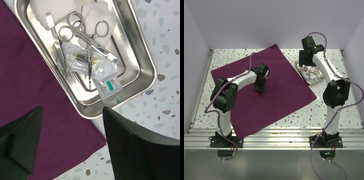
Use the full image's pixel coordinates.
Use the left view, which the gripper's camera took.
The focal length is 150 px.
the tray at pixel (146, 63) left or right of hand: right
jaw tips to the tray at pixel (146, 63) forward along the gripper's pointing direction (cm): 13.2
